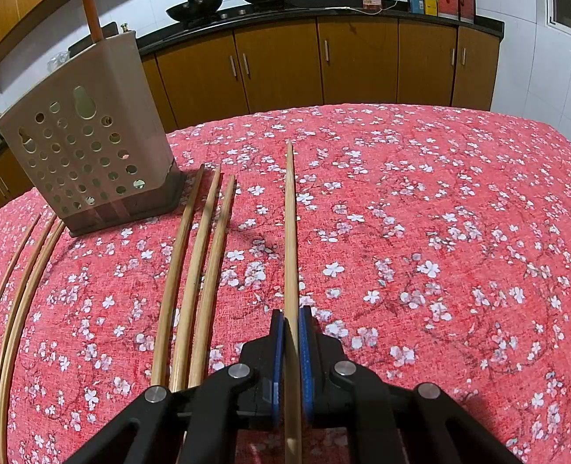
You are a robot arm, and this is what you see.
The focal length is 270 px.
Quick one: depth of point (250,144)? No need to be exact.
0.27 m

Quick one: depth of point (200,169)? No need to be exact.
0.24 m

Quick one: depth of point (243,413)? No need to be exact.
0.06 m

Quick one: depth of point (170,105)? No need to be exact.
1.18 m

